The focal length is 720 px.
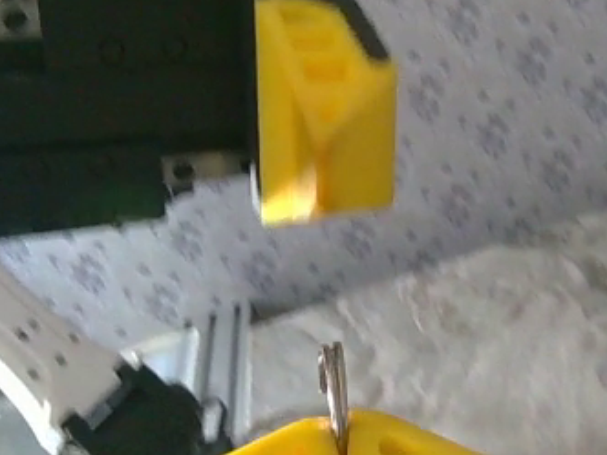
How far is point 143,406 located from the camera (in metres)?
0.480

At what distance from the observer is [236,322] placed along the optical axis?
0.792 meters

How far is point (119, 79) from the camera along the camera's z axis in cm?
18.7

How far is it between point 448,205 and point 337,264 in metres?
0.140

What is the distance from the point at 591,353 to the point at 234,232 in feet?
1.264

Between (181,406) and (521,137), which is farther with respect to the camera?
(521,137)

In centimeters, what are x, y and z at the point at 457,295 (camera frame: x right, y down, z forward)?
(15.1, 6.5, 69.4)

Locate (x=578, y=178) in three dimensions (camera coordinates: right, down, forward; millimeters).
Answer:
(305, -55, 776)

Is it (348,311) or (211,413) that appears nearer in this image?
(211,413)

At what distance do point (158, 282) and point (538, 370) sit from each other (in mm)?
423

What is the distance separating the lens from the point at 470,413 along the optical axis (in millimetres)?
558

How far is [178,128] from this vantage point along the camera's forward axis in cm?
19.8

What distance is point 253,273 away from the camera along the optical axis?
0.806 metres

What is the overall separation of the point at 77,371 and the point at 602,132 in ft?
1.901

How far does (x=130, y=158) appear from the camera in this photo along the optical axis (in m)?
0.195

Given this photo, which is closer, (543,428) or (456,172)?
(543,428)

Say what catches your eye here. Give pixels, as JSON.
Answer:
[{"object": "keyring", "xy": [335, 386]}]

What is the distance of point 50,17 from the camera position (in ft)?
0.576
